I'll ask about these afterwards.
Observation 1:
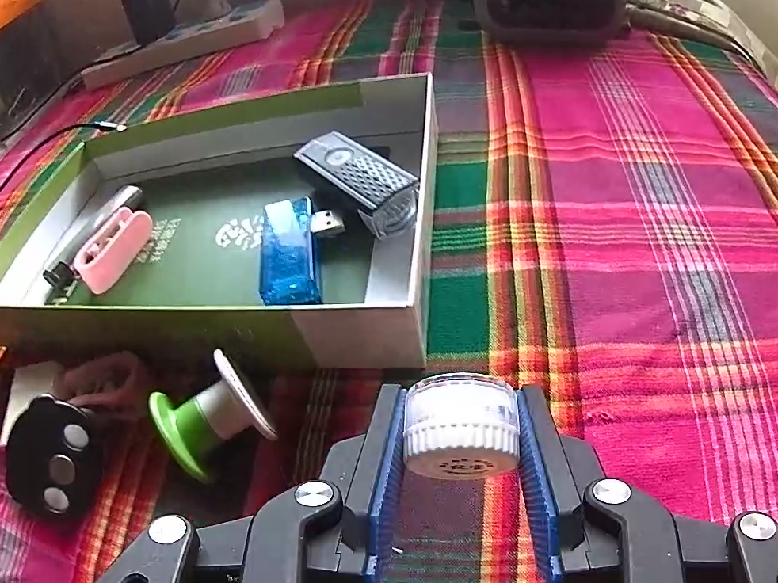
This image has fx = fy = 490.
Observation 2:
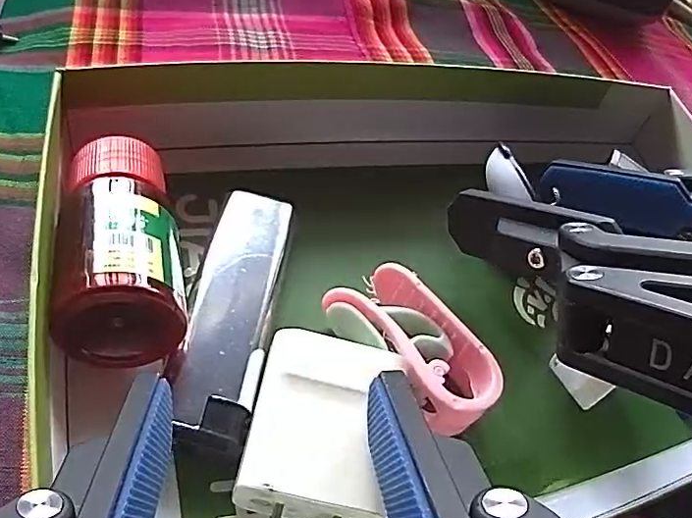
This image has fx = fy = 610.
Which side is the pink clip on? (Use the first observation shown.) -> left
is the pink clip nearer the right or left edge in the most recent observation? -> right
